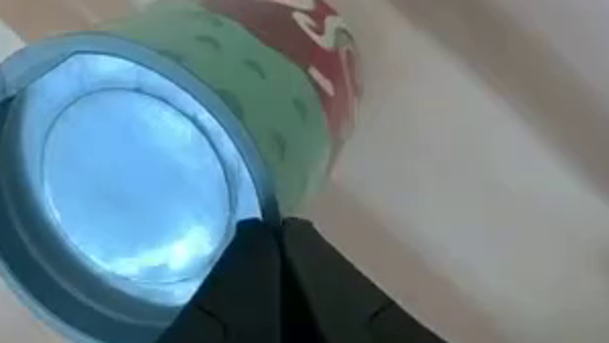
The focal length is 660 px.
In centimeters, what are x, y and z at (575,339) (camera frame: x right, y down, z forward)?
(8.1, 5.1, 22.0)

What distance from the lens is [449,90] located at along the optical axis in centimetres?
18.9

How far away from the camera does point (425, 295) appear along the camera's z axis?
218 millimetres

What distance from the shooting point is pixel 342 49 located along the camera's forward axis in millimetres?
165

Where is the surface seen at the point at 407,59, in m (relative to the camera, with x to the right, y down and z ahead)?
(0.027, -0.031, 0.186)

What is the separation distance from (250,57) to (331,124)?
1.24 inches

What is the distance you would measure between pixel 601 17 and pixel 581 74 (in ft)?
0.05

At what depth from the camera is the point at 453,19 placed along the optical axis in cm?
18.1

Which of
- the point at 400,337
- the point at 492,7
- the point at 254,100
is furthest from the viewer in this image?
the point at 492,7

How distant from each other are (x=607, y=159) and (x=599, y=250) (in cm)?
2.9

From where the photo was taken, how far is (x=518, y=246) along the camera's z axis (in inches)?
8.20

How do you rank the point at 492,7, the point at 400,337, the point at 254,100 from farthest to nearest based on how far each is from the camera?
the point at 492,7
the point at 254,100
the point at 400,337

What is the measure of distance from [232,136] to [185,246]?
2.6cm

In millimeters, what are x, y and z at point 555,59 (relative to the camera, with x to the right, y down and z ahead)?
(64, -30, 184)

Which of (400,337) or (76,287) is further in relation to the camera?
(76,287)

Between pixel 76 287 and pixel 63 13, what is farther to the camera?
pixel 63 13

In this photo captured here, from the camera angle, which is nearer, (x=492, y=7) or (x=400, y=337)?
(x=400, y=337)

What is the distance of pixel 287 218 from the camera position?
11.0 cm

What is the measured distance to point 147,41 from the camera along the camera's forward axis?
10.6cm

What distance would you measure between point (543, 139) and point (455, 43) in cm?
3.6

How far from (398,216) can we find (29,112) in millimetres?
123

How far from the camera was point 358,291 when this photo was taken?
0.08m

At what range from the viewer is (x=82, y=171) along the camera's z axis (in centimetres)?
11.6
